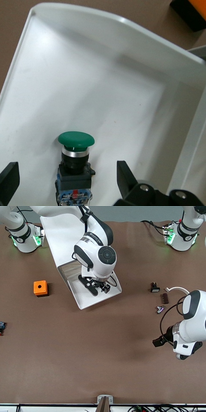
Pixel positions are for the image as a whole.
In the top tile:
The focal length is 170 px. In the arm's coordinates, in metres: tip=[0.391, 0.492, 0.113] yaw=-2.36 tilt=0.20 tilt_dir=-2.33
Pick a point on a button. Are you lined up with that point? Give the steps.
Button: at (74, 165)
Spot straight below the gripper: (66, 161)
Error right in the picture: about 0.008 m
Error up in the picture: about -0.004 m
Picture right, in the arm's axes = (cos(yaw), sin(yaw)) = (cos(-2.36), sin(-2.36)) = (-0.710, -0.704)
Picture up, in the arm's axes = (-sin(yaw), cos(yaw)) = (0.704, -0.710)
Move = error right * picture right + error up * picture up = 0.008 * (-0.710, -0.704) + (-0.004) * (0.704, -0.710) = (-0.008, -0.003) m
New position = tip + move = (0.391, 0.492) + (-0.008, -0.003) = (0.383, 0.489) m
Length of the move = sqrt((-0.008)^2 + (-0.003)^2) = 0.009 m
Lined up (within 0.02 m)? 0.009 < 0.02, so yes
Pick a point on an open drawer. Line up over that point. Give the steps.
Open drawer: at (47, 85)
Spot straight below the gripper: (66, 161)
Error right in the picture: about -0.015 m
Error up in the picture: about 0.077 m
Picture right, in the arm's axes = (cos(yaw), sin(yaw)) = (cos(-2.36), sin(-2.36)) = (-0.710, -0.704)
Picture up, in the arm's axes = (-sin(yaw), cos(yaw)) = (0.704, -0.710)
Move = error right * picture right + error up * picture up = -0.015 * (-0.710, -0.704) + 0.077 * (0.704, -0.710) = (0.065, -0.044) m
New position = tip + move = (0.391, 0.492) + (0.065, -0.044) = (0.456, 0.448) m
Length of the move = sqrt(0.065^2 + (-0.044)^2) = 0.078 m
Already lined up (within 0.02 m)? 0.078 >= 0.02, so no
